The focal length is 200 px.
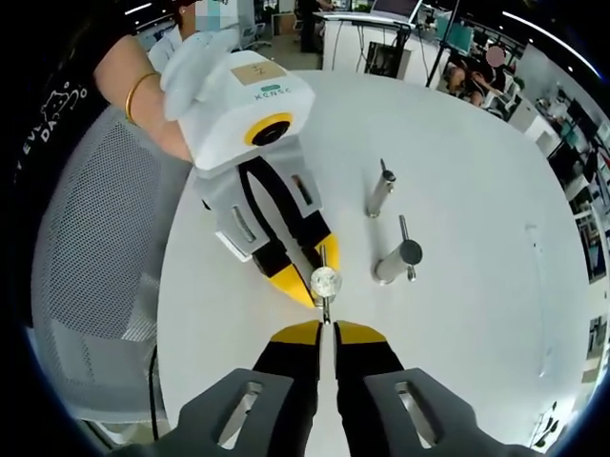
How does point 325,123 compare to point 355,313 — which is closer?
point 355,313

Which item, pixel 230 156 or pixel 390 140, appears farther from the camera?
pixel 390 140

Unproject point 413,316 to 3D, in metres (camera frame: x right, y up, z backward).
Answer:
(0.094, -0.083, -0.170)

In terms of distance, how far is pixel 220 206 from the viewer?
0.12 m

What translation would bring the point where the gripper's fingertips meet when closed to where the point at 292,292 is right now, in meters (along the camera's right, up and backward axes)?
(-0.023, 0.017, -0.017)

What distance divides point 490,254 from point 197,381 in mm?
379

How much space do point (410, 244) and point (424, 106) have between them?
0.40 meters

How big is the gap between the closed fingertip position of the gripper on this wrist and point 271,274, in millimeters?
49

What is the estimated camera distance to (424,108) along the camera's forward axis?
0.34 metres

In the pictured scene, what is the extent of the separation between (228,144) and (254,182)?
152 millimetres

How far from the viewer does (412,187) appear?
23.5 centimetres

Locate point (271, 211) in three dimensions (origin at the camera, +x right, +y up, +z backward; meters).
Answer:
(-0.050, 0.022, -0.213)

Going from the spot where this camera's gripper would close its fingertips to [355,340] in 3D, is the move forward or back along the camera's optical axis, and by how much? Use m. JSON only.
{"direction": "back", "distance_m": 0.043}

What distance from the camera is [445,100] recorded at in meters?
0.38

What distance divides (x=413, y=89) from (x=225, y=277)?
0.56 meters

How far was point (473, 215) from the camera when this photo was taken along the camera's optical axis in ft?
0.73

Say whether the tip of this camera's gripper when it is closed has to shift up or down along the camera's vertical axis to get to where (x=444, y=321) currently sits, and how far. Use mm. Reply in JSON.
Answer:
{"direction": "down", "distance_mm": 32}

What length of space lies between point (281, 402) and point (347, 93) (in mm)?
441

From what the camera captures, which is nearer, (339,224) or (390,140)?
(339,224)

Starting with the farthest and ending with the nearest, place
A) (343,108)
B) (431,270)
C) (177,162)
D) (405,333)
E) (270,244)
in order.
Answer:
(343,108) > (177,162) > (431,270) > (405,333) > (270,244)

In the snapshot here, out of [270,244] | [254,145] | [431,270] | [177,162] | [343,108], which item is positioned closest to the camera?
[254,145]

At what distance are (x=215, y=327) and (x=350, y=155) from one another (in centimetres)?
25.6

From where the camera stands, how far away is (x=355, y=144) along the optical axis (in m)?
0.26

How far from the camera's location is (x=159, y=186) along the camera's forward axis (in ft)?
0.74

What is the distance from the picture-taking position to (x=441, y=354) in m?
0.15

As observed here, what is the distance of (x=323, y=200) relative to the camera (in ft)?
0.73

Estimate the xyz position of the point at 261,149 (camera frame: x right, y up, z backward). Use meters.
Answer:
(-0.036, 0.054, -0.121)
